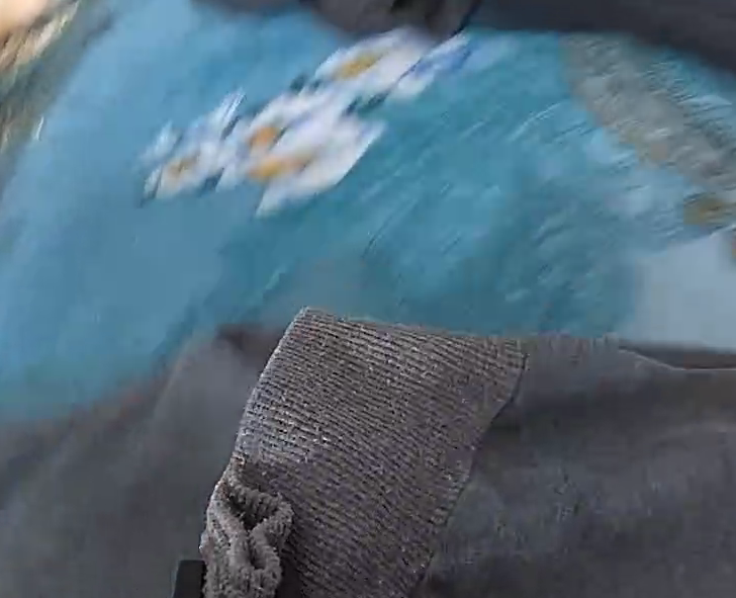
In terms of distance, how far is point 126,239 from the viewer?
1.223 ft

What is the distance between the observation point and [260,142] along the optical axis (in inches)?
15.02

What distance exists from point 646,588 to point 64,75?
2.379 ft

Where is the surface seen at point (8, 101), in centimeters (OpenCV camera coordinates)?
(-43.4, -27.4, 67.1)

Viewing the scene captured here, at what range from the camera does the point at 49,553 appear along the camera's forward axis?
0.189 meters

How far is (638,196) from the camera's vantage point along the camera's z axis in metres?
0.255

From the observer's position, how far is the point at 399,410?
0.139 metres

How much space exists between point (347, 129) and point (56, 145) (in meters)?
0.316

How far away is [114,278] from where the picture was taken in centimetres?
35.3

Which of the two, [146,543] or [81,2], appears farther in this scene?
[81,2]

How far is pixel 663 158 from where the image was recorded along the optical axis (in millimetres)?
262

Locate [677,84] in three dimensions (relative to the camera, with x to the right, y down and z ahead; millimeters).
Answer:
(165, -117, 284)

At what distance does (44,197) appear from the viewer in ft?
1.505

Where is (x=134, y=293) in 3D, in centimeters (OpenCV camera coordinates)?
(-13.1, -0.5, 33.7)

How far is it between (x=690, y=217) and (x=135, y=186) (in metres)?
0.341

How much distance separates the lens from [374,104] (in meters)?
0.360

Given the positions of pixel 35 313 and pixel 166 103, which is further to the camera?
pixel 166 103

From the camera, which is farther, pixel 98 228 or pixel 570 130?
pixel 98 228

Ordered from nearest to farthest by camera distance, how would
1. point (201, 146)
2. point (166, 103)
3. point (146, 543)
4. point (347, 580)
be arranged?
point (347, 580), point (146, 543), point (201, 146), point (166, 103)

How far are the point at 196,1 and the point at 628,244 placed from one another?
531 mm

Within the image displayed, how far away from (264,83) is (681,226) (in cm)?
29.9

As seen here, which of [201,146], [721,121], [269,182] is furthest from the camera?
[201,146]

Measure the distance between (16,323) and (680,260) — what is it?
15.14 inches
